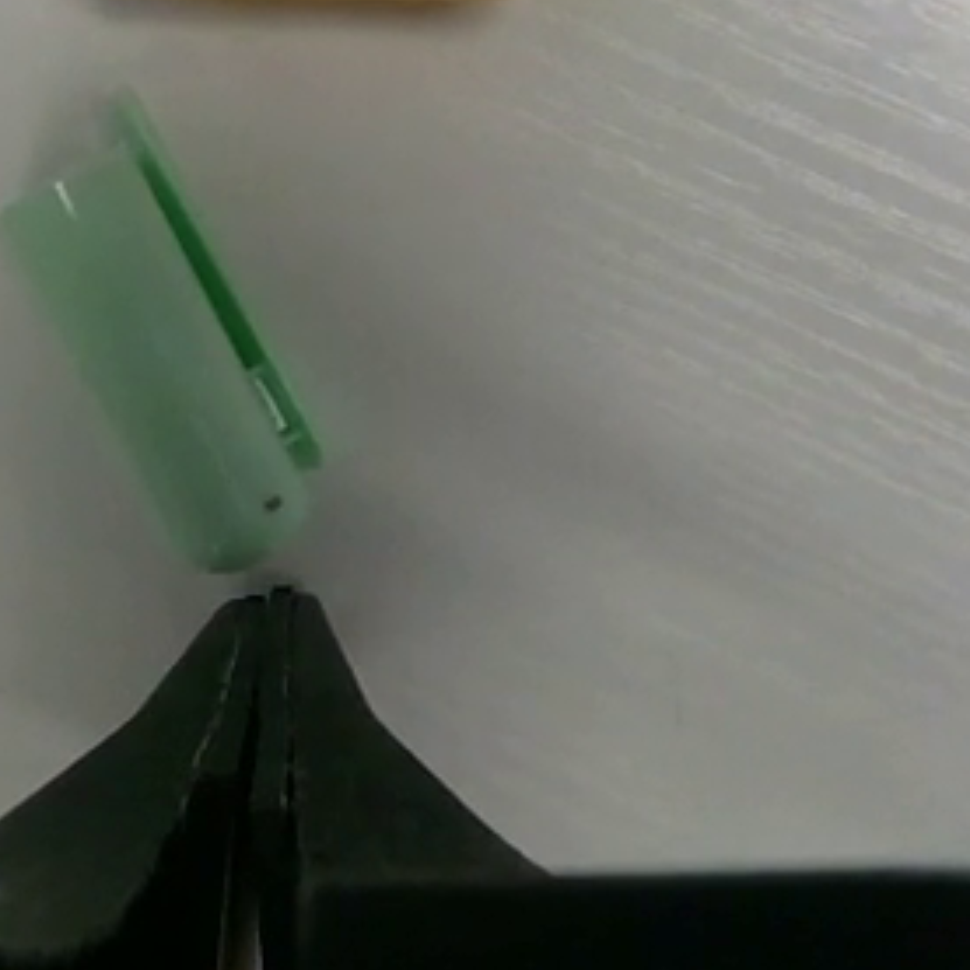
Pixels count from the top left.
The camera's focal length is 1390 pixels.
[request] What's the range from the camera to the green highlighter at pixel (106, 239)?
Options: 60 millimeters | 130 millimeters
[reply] 130 millimeters
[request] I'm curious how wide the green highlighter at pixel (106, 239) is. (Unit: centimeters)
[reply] 1.8 centimeters
